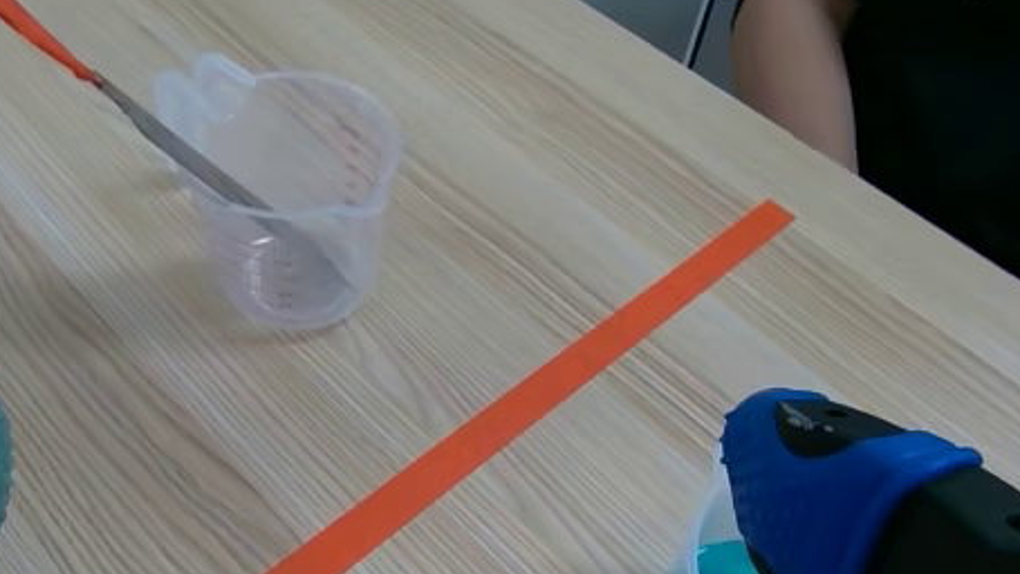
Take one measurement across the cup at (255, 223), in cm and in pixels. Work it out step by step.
Physical size ≈ 10.6 cm
Edges: (239, 308), (286, 73)
Apparent size = √((286 - 239)² + (308 - 73)²) = 240 px
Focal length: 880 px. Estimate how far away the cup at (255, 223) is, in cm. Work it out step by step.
Distance = focal length · physical size / apparent size = 880 · 10.6 / 240 = 38.9 cm
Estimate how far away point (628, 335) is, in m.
0.434
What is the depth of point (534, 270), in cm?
45.3
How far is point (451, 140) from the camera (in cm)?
50.5
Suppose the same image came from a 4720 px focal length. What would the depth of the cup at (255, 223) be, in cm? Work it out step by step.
Distance = focal length · physical size / apparent size = 4720 · 10.6 / 240 = 208.5 cm
